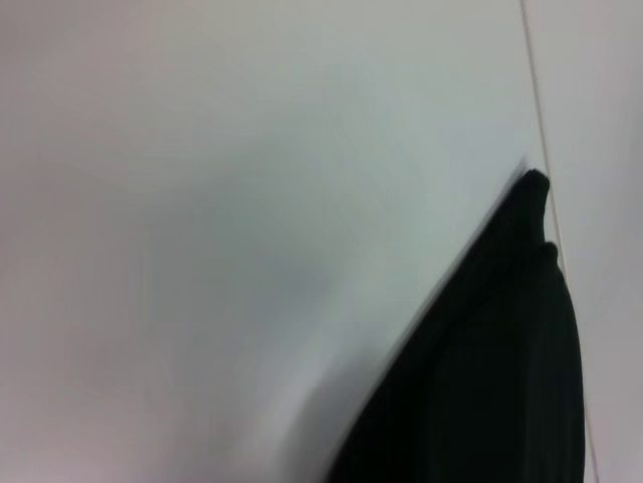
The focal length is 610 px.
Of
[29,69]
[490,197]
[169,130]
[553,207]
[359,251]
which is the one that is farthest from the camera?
[553,207]

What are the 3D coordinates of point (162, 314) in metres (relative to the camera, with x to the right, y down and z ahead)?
(-0.032, 0.015, 0.129)

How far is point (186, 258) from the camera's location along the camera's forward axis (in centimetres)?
13.3

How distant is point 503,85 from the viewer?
282mm

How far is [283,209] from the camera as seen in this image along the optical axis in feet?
0.523

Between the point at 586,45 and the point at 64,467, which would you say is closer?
the point at 64,467

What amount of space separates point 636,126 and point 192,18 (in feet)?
1.656

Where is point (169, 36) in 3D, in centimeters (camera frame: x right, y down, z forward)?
(-3.0, -4.3, 12.8)

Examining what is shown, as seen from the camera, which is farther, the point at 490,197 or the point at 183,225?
the point at 490,197

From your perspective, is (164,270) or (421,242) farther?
(421,242)

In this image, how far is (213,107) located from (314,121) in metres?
0.038

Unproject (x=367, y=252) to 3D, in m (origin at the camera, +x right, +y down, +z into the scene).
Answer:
(0.017, 0.002, 0.193)

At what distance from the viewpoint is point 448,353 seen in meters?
0.225

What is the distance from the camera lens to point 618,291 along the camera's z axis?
0.506 meters

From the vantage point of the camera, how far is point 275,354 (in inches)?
6.26

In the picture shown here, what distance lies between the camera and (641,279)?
58.8 cm

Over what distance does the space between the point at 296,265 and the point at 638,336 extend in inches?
20.94

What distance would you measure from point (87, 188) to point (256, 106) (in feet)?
0.167

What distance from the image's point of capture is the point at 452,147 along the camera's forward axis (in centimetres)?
24.1

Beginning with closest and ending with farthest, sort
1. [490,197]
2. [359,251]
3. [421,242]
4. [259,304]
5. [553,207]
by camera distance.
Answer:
[259,304]
[359,251]
[421,242]
[490,197]
[553,207]

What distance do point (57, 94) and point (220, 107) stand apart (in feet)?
0.129

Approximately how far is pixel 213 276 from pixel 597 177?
1.212ft

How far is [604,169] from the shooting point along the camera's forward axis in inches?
17.60
